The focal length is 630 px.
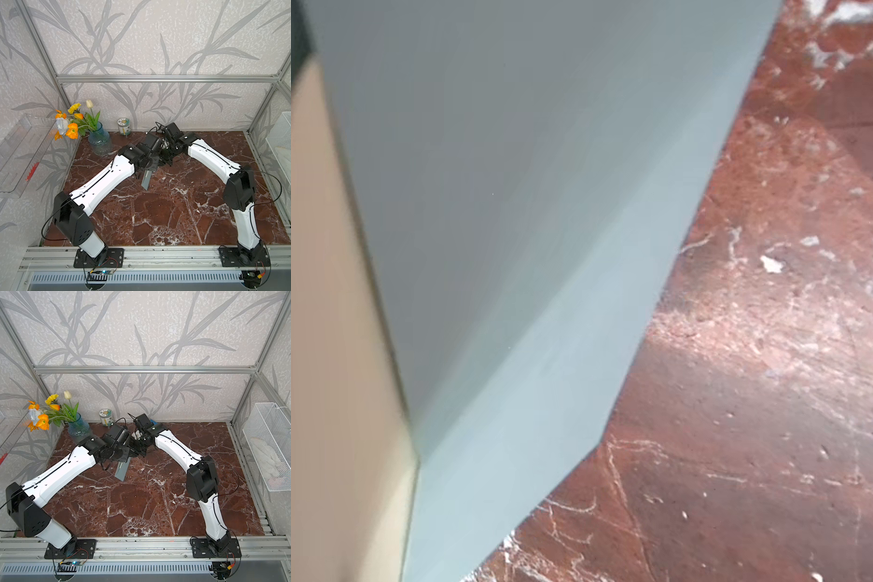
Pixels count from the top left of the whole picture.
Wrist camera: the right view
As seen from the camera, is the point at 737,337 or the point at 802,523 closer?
the point at 737,337

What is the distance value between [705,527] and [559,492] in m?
0.066

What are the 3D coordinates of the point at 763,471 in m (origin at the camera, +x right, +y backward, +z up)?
(0.059, -0.272, -0.060)

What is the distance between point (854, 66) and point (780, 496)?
0.142m

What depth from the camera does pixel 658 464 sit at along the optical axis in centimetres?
29.4

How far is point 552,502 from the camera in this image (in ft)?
1.102

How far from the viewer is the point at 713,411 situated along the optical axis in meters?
0.270

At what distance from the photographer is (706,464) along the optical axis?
283 mm

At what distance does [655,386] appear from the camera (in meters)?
0.278

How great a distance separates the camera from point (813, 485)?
0.266 meters

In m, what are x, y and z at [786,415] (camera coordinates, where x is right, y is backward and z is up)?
(0.063, -0.259, -0.039)

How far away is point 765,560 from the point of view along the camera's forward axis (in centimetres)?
28.9

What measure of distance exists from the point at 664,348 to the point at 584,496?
9.3cm

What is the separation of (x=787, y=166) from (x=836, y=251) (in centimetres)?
2.7

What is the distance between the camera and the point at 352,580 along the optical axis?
0.082m
